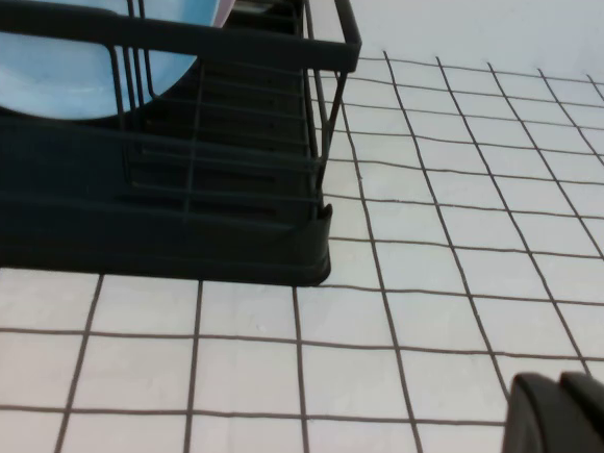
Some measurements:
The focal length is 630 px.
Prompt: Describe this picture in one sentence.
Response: A black dish rack holding a light blue plate stands on a white surface marked with a grid of dark lines.

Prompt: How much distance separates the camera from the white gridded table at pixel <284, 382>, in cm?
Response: 24.4

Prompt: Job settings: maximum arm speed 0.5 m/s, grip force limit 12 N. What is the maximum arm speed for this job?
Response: 0.5 m/s

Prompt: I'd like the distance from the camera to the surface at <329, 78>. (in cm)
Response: 42.6

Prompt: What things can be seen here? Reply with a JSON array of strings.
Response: ["black dish rack", "light blue plate", "white surface with dark grid lines", "dark gripper fingertips"]

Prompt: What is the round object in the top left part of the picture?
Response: It is a light blue plate.

